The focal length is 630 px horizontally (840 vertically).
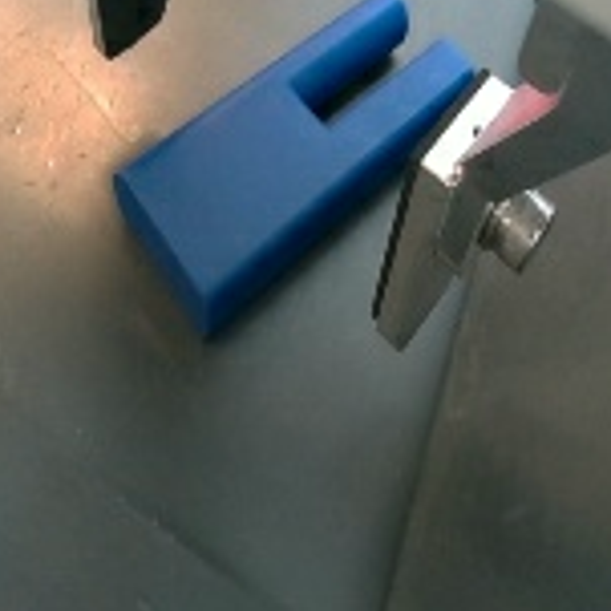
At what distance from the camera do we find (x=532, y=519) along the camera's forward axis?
0.393 feet

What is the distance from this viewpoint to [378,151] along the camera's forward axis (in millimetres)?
169

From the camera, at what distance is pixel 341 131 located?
0.168 m

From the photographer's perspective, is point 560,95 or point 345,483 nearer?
point 560,95

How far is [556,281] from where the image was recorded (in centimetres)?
14.7

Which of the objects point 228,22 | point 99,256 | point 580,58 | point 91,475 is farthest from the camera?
point 228,22

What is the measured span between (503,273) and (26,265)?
0.385 ft

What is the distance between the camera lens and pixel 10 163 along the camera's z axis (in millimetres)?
162

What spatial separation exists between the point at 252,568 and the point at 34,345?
0.209 ft

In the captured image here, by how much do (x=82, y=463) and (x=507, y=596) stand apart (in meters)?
0.086

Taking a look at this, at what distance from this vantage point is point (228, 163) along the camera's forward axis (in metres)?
0.157

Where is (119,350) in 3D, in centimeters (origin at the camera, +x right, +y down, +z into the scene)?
(-4.5, 0.8, 14.8)

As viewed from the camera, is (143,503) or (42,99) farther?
(42,99)

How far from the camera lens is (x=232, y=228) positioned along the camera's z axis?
0.149 metres

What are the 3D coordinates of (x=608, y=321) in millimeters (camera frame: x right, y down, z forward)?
(59, 2, 133)

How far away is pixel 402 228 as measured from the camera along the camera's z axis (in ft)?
0.393

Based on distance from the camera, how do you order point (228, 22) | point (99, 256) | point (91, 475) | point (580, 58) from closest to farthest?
point (580, 58) < point (91, 475) < point (99, 256) < point (228, 22)

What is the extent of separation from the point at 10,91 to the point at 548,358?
5.90 inches

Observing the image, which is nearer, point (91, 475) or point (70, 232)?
point (91, 475)

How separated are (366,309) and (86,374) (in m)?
0.071

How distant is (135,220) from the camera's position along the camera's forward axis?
15.3 centimetres

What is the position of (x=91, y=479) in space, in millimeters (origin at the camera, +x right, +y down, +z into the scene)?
(-47, 29, 134)

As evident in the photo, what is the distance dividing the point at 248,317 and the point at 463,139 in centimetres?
6.9
